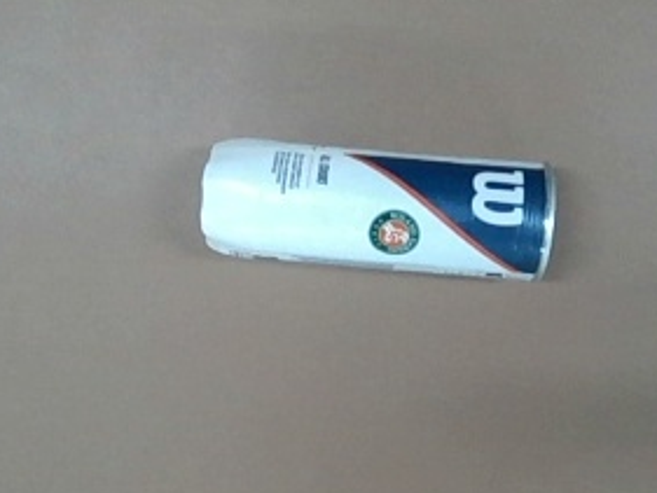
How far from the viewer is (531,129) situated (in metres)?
0.60

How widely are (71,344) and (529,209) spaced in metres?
0.32

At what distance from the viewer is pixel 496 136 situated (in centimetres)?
60.2

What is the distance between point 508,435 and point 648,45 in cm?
27.8

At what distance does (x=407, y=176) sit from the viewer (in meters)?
0.54

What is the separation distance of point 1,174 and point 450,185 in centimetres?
30.5

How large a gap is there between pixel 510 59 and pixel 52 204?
1.059 ft

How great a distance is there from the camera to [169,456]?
2.064 ft

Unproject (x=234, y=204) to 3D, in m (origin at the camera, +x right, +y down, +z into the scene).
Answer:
(-0.055, -0.025, 0.542)

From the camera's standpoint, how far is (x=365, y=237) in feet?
1.77

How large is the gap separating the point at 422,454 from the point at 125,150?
289mm

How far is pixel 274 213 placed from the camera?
54.0 cm

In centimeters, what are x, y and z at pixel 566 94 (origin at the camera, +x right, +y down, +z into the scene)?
(15.9, -10.1, 59.8)

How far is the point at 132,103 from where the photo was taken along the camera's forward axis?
612 millimetres

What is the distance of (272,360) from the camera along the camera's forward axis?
62.1 cm

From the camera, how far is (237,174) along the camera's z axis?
1.783ft

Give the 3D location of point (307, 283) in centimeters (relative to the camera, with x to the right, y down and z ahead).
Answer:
(-1.4, 2.5, 61.6)

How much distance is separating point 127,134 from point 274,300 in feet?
0.49
